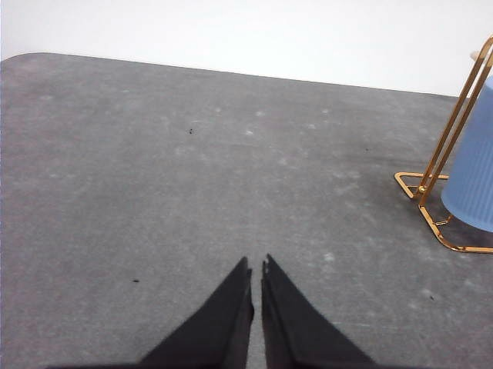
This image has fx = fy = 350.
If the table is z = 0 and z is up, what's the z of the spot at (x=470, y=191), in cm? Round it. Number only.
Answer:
6
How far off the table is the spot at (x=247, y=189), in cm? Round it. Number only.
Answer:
0
